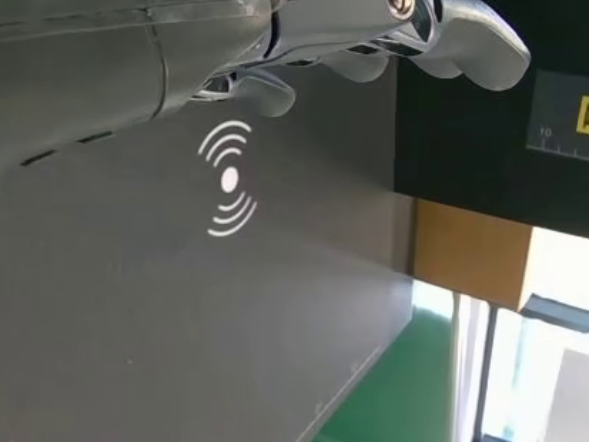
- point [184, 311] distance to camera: 24.1 cm.
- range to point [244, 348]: 28.4 cm.
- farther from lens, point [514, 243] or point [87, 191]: Point [514, 243].
